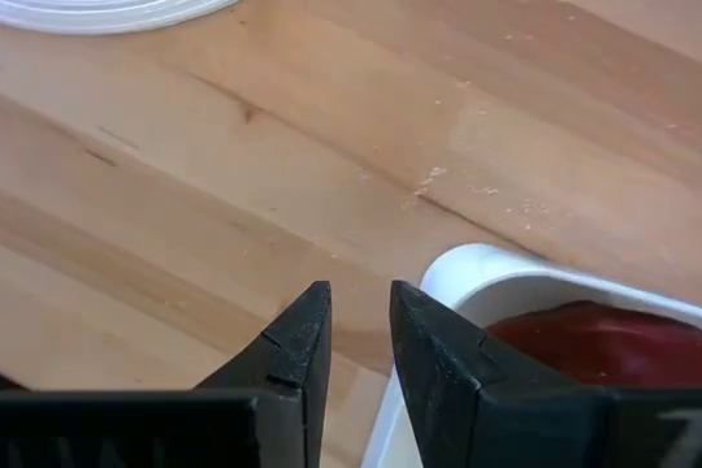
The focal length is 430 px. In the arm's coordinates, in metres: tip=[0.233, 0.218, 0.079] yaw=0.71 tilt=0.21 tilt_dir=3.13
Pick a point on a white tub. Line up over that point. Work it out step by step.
White tub: pixel (497, 285)
Where the gripper would land: (382, 231)
Error right in the image ≈ 0.049 m
Error up in the image ≈ -0.018 m
Image right, in the arm's axes = (cos(yaw), sin(yaw)) = (cos(0.71), sin(0.71)) = (0.758, 0.652)
Image up, in the arm's axes = (-sin(yaw), cos(yaw)) = (-0.652, 0.758)
Move = error right × image right + error up × image up = 0.049 × (0.758, 0.652) + (-0.018) × (-0.652, 0.758) = (0.049, 0.018) m
Target = tip + move = (0.233, 0.218) + (0.049, 0.018) = (0.282, 0.236) m
Distance to move = √(0.049² + 0.018²) = 0.052 m
Lined up already (within 0.02 m)? 0.052 ≥ 0.02, so no
